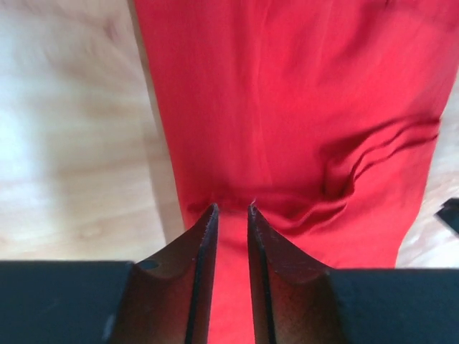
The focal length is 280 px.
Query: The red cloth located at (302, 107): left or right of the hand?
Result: right
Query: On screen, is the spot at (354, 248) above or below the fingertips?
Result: below
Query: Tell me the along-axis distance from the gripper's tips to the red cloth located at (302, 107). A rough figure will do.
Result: ~0.07 m
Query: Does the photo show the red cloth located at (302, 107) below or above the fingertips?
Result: above
